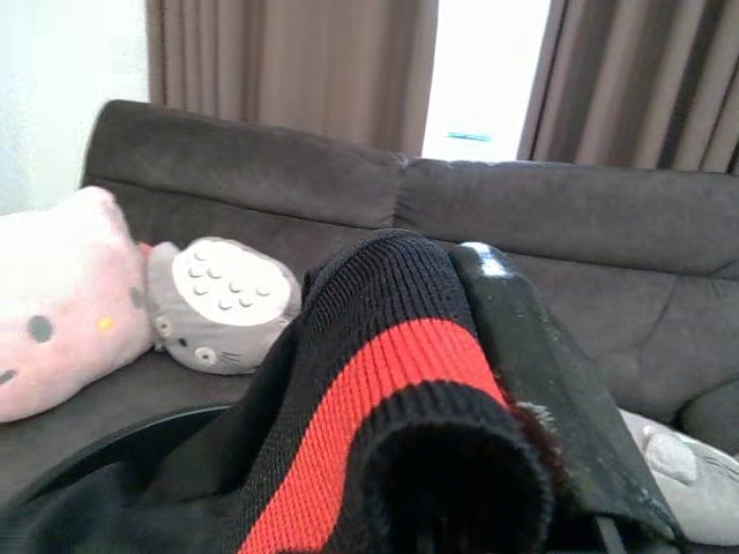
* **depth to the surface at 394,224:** 1.078 m
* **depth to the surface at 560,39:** 1.158 m
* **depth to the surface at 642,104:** 1.149 m
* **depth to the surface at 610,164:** 1.197 m
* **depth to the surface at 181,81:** 1.463 m
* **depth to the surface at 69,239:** 0.825 m
